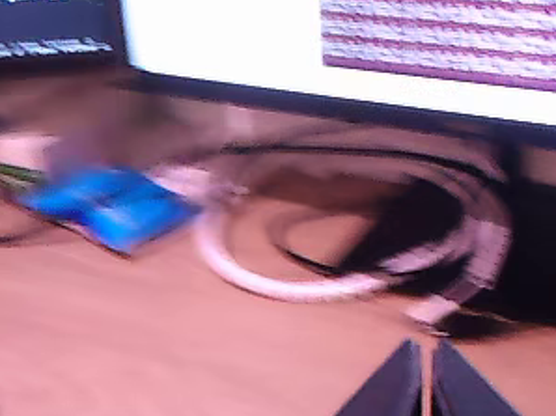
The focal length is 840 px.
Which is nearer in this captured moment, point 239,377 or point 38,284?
point 239,377

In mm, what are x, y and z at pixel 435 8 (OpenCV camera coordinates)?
(95, -122, 504)

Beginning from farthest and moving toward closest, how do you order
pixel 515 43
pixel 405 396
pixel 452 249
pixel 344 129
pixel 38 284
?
pixel 344 129
pixel 38 284
pixel 452 249
pixel 515 43
pixel 405 396

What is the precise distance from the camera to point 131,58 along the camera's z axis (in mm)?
651

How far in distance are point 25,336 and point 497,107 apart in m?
0.342

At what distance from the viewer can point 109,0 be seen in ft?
2.098

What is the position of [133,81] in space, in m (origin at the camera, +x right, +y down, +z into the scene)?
(-0.108, -0.096, 0.664)

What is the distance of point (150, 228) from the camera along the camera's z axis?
67.2 centimetres

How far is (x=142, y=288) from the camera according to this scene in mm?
626

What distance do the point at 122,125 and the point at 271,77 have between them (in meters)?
0.229

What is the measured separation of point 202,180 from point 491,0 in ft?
1.049

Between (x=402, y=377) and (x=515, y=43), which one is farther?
(x=515, y=43)

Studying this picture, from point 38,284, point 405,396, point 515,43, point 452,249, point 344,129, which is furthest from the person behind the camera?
point 344,129

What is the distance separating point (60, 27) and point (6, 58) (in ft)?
0.157

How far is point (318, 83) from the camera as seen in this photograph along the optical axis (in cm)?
57.2

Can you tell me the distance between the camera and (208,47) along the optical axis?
0.609m

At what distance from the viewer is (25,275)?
663 millimetres

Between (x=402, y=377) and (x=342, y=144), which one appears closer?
(x=402, y=377)

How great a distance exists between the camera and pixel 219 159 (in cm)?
75.6

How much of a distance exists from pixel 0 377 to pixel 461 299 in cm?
29.0

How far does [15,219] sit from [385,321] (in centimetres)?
34.9

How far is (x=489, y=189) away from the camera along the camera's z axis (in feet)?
2.117

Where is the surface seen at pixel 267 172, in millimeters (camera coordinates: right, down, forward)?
(-9, -32, 764)
